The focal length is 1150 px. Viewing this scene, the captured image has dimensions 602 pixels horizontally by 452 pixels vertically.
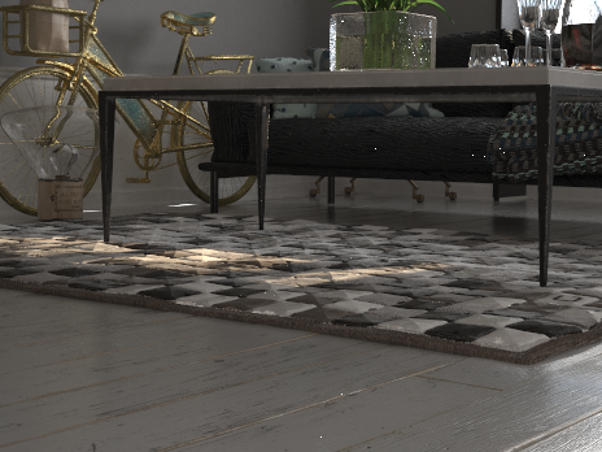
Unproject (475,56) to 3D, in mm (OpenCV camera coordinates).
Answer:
(460, -446, 2989)

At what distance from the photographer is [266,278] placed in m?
2.65

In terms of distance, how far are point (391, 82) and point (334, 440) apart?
1.52m

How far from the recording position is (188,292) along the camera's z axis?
2393 mm

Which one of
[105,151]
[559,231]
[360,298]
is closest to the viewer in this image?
[360,298]

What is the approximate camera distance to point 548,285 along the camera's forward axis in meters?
2.56

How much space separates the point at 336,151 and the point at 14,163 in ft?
4.36

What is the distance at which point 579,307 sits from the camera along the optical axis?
2186mm

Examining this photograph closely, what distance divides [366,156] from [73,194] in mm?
1101

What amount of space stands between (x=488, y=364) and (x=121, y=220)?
8.49 ft

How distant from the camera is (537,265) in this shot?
2.97m

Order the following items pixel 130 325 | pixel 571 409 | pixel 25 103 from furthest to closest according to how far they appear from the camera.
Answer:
1. pixel 25 103
2. pixel 130 325
3. pixel 571 409

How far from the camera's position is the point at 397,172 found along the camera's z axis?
4253 mm

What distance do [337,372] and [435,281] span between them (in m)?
0.90

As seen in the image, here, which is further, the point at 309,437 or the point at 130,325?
the point at 130,325

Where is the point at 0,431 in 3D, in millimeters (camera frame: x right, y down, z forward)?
(-356, 244, 1399)

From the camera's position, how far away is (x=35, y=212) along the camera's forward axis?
4.54 metres

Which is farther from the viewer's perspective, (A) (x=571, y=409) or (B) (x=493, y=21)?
(B) (x=493, y=21)

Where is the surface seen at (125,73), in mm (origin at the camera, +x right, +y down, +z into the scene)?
(-780, -680, 5135)

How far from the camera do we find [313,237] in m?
3.69

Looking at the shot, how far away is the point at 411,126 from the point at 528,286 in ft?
5.99

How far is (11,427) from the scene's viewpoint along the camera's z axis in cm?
142

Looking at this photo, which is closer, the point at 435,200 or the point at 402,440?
the point at 402,440
